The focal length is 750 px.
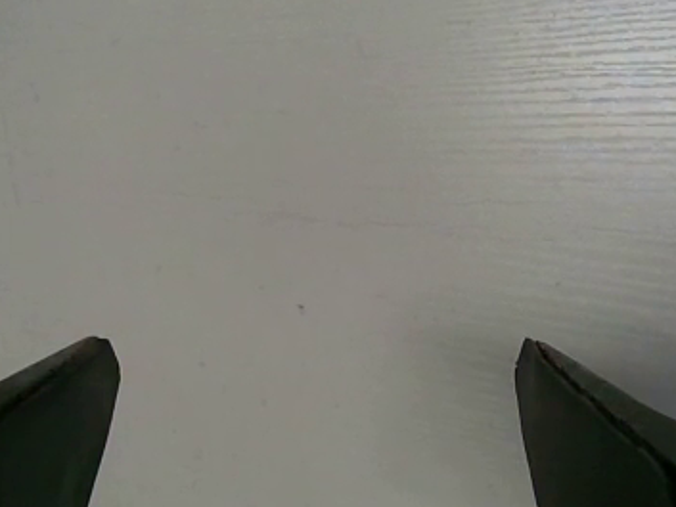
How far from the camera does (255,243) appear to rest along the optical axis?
1.142ft

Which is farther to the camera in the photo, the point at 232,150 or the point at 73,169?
the point at 73,169

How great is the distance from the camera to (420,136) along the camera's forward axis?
0.298 meters

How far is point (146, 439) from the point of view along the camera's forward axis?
15.86 inches

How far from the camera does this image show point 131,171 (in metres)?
0.387

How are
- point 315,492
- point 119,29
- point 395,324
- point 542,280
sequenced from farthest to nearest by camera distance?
point 119,29
point 315,492
point 395,324
point 542,280

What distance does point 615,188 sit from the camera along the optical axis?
10.23 inches

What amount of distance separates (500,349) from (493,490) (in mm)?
59

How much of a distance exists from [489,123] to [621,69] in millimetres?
50

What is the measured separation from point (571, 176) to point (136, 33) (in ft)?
0.745

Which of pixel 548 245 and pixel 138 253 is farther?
pixel 138 253

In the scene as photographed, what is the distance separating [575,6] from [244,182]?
0.531 ft

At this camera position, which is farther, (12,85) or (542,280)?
(12,85)

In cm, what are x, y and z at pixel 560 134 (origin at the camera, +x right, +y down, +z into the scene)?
(7.9, -4.2, 26.8)

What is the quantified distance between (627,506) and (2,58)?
435 millimetres

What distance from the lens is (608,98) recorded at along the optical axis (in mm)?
258

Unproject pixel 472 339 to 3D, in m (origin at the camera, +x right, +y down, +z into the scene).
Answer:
(0.053, 0.034, 0.294)

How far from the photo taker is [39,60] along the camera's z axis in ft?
1.366

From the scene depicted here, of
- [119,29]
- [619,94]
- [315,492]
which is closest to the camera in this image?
[619,94]

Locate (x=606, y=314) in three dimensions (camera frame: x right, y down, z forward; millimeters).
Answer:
(96, 22, 266)

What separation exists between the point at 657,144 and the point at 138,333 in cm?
27.0

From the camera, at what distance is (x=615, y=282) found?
0.263 metres

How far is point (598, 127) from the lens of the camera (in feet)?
0.856
